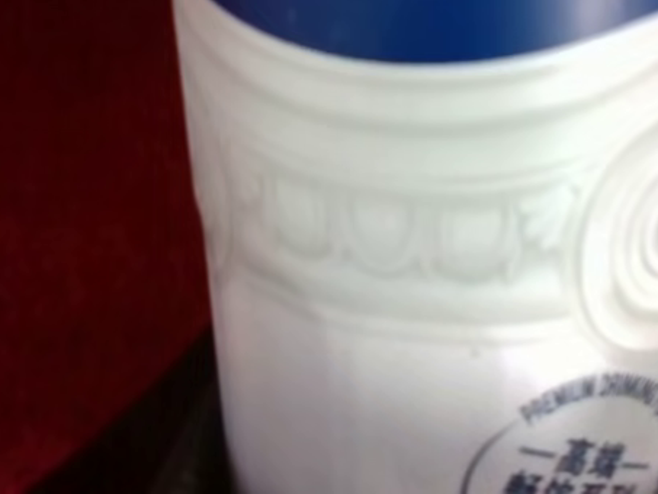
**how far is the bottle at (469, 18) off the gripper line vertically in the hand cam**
5.8cm up

